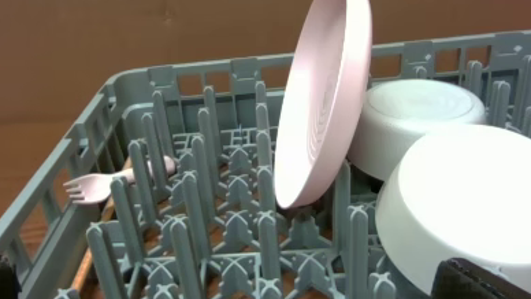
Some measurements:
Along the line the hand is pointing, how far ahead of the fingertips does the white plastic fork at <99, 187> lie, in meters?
Roughly 0.241 meters
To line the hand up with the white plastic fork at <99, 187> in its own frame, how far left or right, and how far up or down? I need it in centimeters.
Left 10.6 centimeters, down 13.6 centimeters
